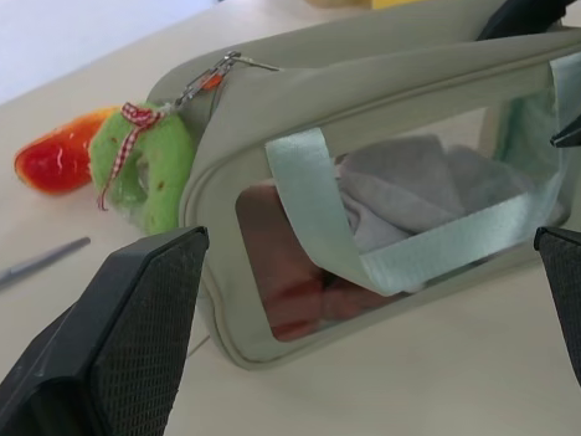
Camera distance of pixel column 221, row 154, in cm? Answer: 18.7 cm
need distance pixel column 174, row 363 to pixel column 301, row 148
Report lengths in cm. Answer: 12.3 cm
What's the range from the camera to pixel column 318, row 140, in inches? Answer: 7.6 in
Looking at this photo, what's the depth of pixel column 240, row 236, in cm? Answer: 21.6 cm
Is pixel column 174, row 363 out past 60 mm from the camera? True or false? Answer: true
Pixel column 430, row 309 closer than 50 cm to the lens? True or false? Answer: true
